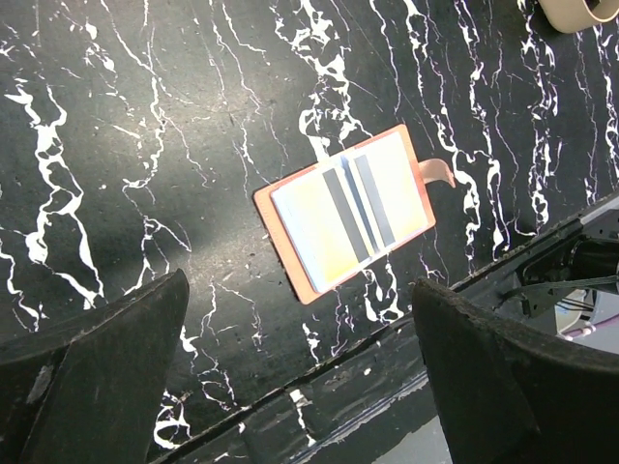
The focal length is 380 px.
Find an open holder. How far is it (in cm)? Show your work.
Location: (423, 188)
Edges: (336, 154), (384, 255)
Apparent size = √((384 - 336)² + (255 - 154)²) = 112 px
Actual size ≈ 10.1 cm
Distance = focal length · actual size / apparent size = 380 · 10.1 / 112 = 34.3 cm
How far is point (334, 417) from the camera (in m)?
0.36
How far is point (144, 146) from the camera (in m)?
0.27
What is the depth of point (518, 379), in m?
0.07
